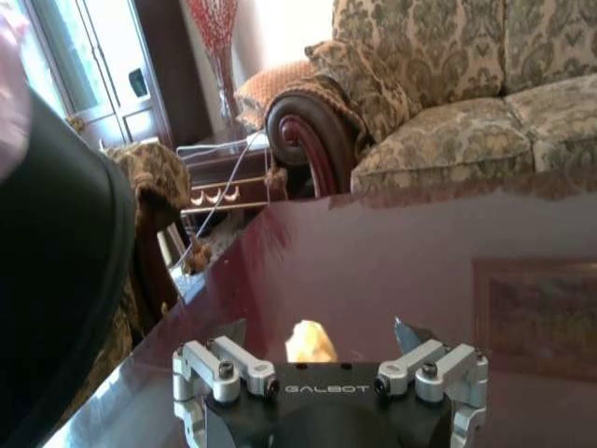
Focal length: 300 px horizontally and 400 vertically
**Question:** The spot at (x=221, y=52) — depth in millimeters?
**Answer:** roughly 1956 mm

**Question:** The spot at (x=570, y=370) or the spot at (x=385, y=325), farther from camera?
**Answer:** the spot at (x=385, y=325)

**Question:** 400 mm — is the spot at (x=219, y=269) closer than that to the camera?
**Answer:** no

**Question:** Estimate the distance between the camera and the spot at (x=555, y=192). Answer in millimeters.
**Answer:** roughly 480 mm

